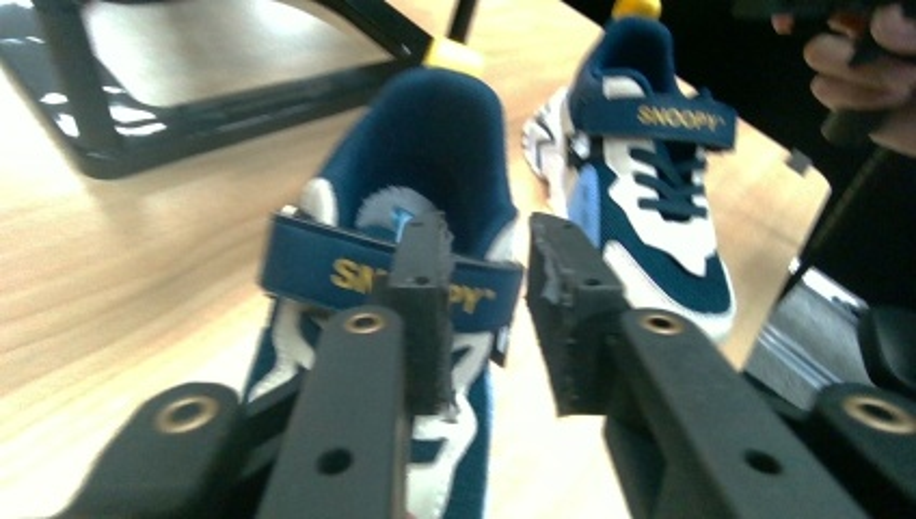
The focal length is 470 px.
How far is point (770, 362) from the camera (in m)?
1.25
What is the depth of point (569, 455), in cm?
20.4
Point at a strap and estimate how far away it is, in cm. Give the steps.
Pixel: (666, 117)
Edges: (577, 107), (736, 126)
Size in pixels = sqrt((736 - 577)^2 + (126 - 107)^2) = 160 px
True size: about 8.2 cm
Distance = focal length * true size / size in pixels = 470 * 8.2 / 160 = 24.1 cm
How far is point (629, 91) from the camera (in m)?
0.24
